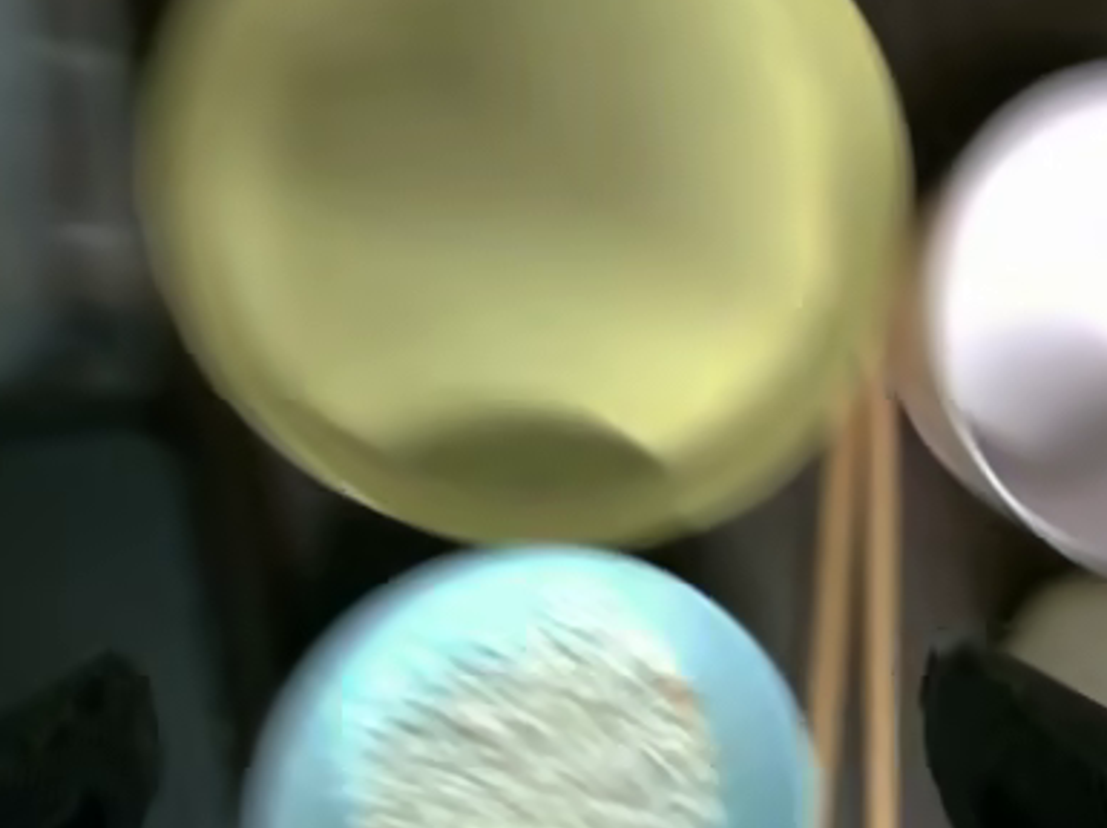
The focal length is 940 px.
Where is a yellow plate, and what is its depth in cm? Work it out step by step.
Position in the image: (530, 162)
Edge pixels: (148, 195), (904, 195)
Apparent size = 904 - 148 = 756 px
Real size ≈ 19.1 cm
Distance from the camera = focal length × real size / apparent size = 940 × 19.1 / 756 = 23.7 cm
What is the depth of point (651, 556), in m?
0.252
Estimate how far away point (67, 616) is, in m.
0.234
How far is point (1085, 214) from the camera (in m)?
0.256
